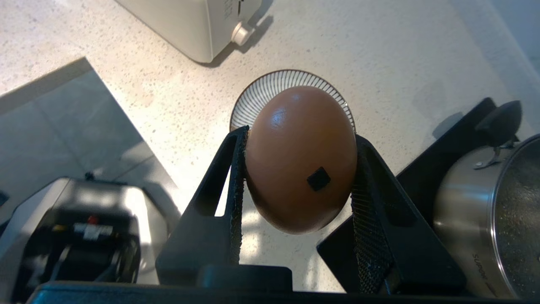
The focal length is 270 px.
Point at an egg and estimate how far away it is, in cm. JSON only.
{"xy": [301, 158], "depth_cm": 9.7}
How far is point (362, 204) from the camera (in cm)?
10.0
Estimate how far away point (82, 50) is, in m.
0.340
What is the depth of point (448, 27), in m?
0.503
